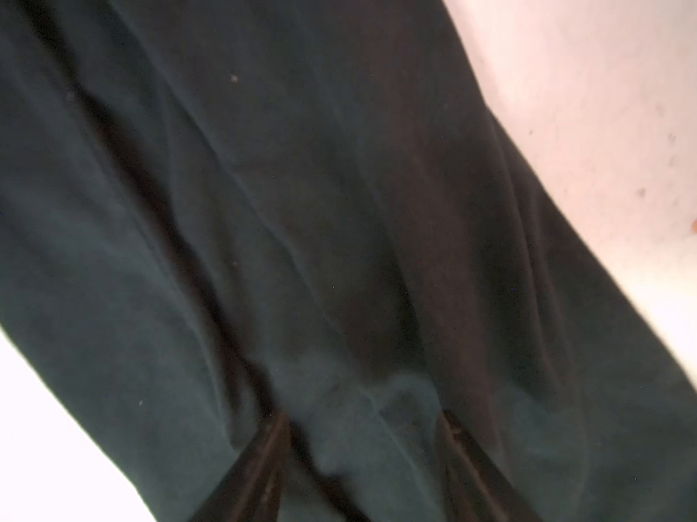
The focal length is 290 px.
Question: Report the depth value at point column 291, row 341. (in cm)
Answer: approx. 12.4 cm

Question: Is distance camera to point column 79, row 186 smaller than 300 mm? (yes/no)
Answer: yes

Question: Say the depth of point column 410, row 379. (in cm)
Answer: approx. 12.6 cm

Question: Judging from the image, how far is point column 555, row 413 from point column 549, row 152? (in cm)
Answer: approx. 10.3 cm

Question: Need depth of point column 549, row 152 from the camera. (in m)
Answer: approx. 0.119 m

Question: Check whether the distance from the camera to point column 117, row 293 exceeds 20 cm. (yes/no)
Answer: no

